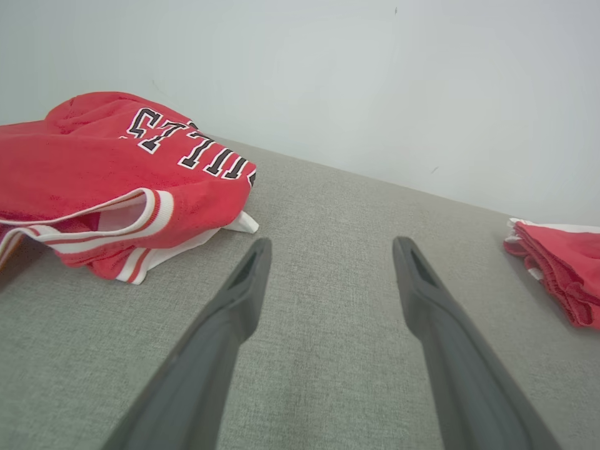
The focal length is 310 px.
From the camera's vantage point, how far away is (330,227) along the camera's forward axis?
306 mm

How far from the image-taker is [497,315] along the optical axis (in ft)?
0.816

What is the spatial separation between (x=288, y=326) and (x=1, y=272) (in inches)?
7.55

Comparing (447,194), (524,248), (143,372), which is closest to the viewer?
(143,372)

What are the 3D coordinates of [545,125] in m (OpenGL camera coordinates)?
(0.497, 0.205, -0.560)

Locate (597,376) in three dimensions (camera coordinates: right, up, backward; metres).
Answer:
(0.252, -0.129, -0.216)

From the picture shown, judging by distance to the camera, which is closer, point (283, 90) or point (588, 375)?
point (588, 375)

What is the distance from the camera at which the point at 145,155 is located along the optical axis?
25.0 centimetres

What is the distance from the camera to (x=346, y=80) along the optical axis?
0.571 meters

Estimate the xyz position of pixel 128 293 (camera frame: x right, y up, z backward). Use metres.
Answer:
(-0.114, -0.046, -0.208)

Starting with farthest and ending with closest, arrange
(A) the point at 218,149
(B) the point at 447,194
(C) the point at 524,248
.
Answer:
1. (B) the point at 447,194
2. (C) the point at 524,248
3. (A) the point at 218,149

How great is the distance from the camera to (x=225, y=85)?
0.604 m

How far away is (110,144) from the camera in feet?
0.814

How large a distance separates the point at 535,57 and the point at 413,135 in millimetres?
254

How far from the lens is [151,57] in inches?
23.41

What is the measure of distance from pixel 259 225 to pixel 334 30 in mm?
437

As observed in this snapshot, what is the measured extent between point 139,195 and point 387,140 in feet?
1.727

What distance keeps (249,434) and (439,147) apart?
0.619m

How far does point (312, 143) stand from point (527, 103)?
0.433 meters

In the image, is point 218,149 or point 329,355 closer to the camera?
point 329,355

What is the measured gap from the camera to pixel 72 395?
0.160m

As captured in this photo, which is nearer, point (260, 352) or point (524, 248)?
point (260, 352)

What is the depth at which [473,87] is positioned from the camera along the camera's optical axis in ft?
1.797
